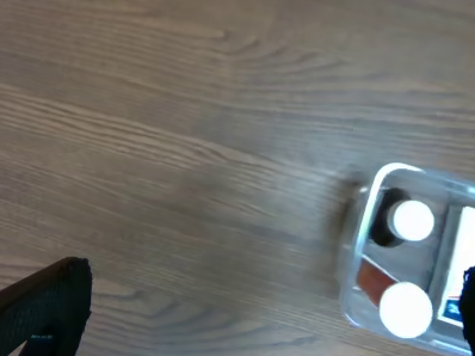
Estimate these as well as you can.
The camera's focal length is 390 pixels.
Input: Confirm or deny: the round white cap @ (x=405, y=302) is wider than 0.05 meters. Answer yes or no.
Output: No.
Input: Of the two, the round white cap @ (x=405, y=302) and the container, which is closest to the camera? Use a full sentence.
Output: Measured from the camera, the closer of the round white cap @ (x=405, y=302) and the container is the round white cap.
